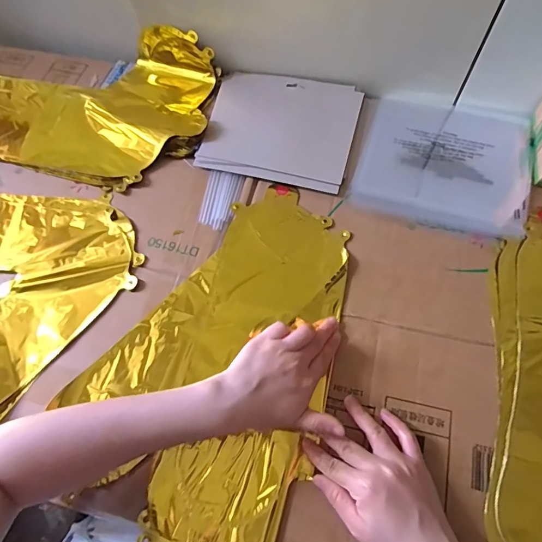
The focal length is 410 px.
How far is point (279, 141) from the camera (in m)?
0.539
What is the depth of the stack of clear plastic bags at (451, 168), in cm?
53.7
